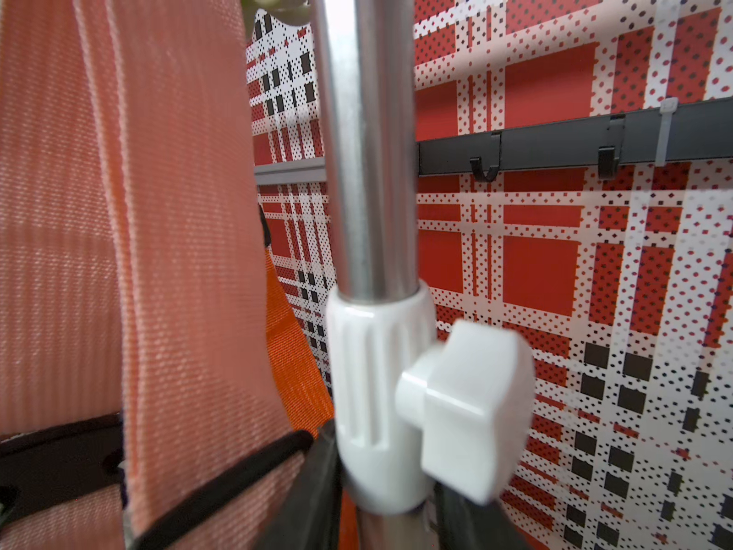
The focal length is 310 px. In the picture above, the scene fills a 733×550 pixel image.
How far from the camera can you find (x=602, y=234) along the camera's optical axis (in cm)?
24.7

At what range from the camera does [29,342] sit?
0.103 meters

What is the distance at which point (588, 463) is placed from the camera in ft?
1.036

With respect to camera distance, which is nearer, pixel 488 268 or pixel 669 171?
pixel 669 171

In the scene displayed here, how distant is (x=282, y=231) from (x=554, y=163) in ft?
1.595

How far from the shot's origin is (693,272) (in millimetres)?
214

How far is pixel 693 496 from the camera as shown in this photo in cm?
25.7

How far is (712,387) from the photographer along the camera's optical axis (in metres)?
0.226

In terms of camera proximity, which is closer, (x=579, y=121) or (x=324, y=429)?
(x=324, y=429)

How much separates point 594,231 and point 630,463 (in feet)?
0.715

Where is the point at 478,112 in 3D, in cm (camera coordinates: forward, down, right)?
(28.6, -14.5, 10.8)

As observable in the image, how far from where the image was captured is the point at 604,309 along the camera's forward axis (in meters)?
0.263

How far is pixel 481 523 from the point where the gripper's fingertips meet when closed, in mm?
41

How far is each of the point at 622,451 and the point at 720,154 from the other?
0.867 feet

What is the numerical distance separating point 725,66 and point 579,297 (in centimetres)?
17.4

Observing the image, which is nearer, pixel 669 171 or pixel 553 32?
pixel 669 171

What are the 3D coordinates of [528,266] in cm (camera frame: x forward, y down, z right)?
(29.8, -0.9, 16.3)

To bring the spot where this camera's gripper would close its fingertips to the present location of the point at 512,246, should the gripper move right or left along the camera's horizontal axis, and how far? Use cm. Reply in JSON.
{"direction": "right", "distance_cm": 14.2}

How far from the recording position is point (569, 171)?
0.818ft

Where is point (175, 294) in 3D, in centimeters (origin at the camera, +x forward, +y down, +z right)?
(8.5, 0.5, -5.1)

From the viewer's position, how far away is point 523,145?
0.233 meters

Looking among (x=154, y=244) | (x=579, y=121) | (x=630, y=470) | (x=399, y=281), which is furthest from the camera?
(x=630, y=470)

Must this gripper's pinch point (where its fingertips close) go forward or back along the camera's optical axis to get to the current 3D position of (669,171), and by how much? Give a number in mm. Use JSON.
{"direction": "forward", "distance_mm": 111}

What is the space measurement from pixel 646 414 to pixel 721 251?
0.147m

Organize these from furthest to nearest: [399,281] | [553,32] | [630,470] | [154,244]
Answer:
[630,470]
[553,32]
[154,244]
[399,281]

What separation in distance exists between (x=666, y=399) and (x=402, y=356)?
12.79 inches

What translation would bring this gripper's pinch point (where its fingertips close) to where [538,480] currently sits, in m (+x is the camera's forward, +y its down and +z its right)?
(0.270, 0.184, 0.204)
